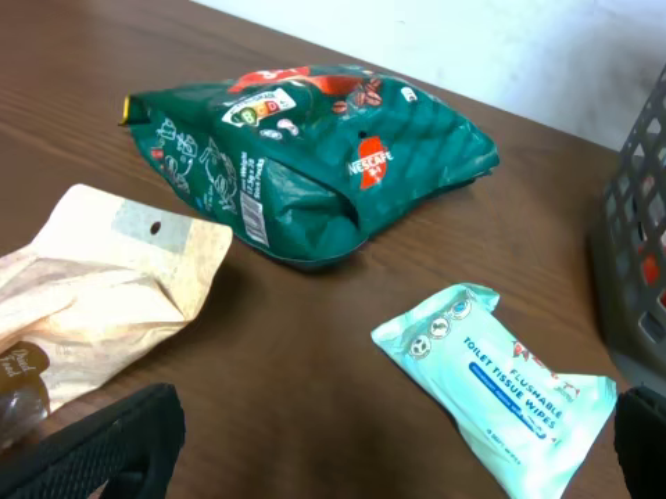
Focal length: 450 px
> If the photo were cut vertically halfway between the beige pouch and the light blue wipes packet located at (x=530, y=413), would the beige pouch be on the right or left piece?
left
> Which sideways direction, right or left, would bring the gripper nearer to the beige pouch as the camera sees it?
left
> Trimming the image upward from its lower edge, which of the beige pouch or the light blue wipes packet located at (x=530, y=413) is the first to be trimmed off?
the light blue wipes packet
